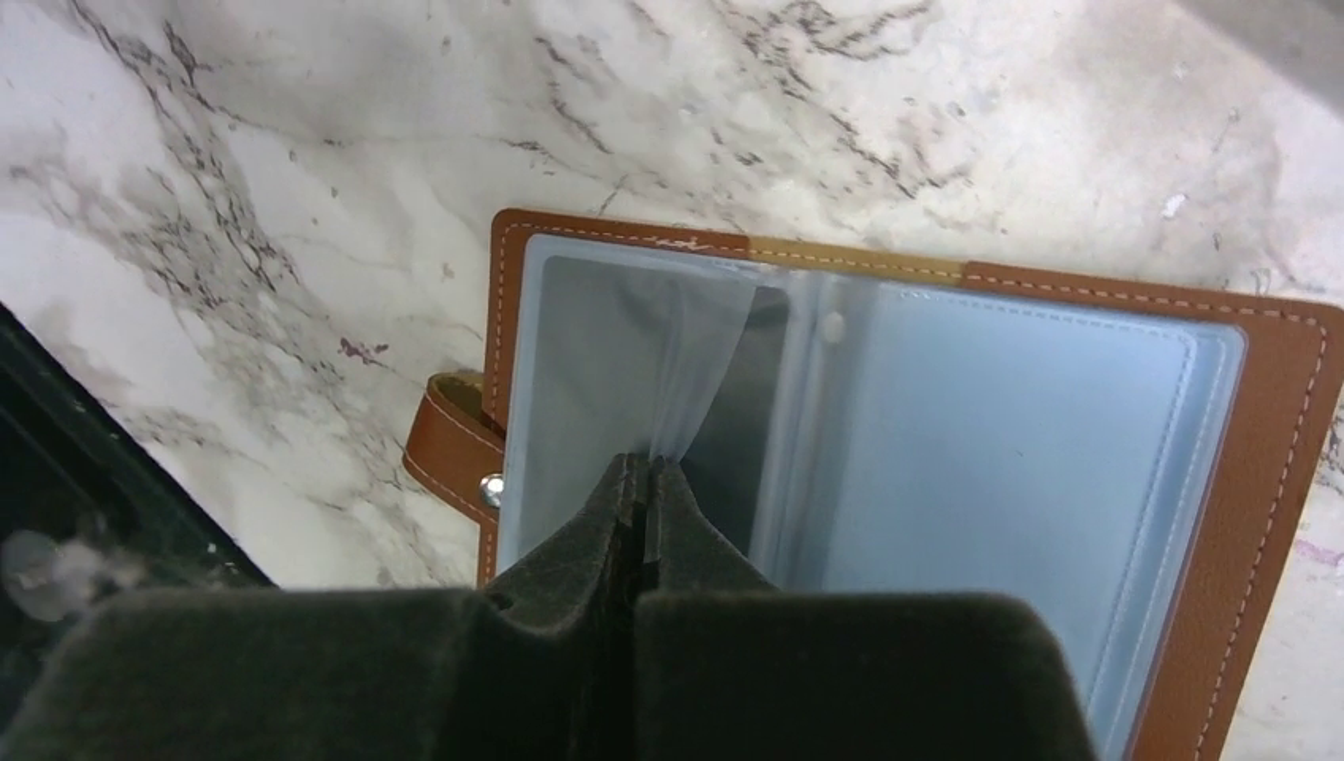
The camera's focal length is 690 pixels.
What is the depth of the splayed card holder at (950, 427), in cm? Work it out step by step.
True span ≈ 16.9 cm
Edge pixels: (490, 326), (1286, 551)
Span in pixels = √((1286 - 490)² + (551 - 326)²) = 827 px
Distance = focal length · true span / span in pixels = 690 · 16.9 / 827 = 14.1 cm
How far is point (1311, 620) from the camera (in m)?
0.132
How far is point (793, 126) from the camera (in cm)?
14.0
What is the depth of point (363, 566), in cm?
18.7
